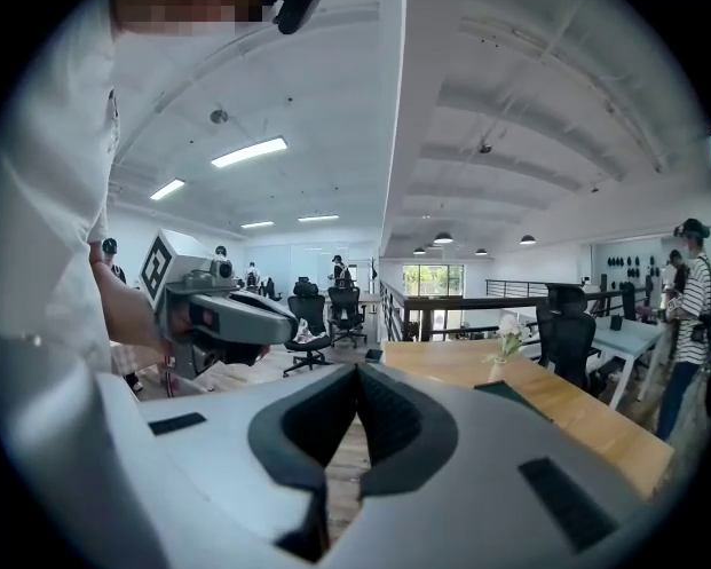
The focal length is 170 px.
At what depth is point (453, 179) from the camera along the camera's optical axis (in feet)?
11.67

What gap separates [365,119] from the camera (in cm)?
212.3

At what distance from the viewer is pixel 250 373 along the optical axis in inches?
71.68

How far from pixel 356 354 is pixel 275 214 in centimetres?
534.3

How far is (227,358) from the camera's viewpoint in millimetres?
178

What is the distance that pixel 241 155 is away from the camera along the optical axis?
5.668ft

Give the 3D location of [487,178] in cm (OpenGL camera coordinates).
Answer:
(324.4, 261.6, -322.1)

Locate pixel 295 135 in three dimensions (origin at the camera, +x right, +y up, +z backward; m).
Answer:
(-1.060, 2.620, -2.392)

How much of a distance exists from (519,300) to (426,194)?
437.1cm

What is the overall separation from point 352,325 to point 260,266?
13.975 feet

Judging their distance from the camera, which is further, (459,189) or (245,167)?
(459,189)

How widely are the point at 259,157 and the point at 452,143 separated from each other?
3.88 meters

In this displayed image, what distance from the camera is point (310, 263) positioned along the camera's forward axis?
5339 mm

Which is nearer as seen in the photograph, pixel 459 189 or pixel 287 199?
pixel 459 189

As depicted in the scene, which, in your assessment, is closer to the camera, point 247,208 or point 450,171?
point 450,171

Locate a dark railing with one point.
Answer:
(486, 300)

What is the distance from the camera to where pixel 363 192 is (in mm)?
4650

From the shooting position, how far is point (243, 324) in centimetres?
13.6
